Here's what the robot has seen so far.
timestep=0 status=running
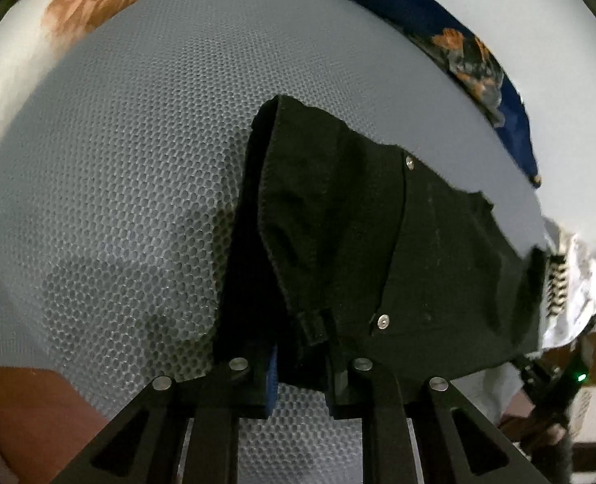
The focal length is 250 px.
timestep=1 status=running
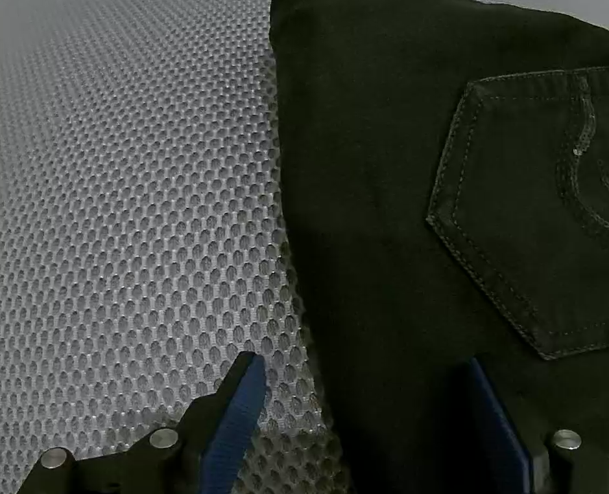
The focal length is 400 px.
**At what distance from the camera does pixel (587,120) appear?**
The camera is 5.1 in from pixel (587,120).

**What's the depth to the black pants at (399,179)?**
The black pants at (399,179) sits about 5.1 in away.

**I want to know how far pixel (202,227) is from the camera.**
5.7 in or so.

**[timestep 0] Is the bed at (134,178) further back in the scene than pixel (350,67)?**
no

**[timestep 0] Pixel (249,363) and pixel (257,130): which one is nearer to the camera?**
Pixel (249,363) is in front.

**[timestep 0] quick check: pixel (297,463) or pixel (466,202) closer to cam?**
Pixel (297,463) is closer to the camera.

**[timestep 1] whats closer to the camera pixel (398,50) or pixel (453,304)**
Pixel (453,304) is nearer the lens.

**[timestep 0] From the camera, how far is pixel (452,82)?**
Maybe 15.0 in.

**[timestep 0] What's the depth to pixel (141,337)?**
Roughly 4.5 in from the viewpoint.

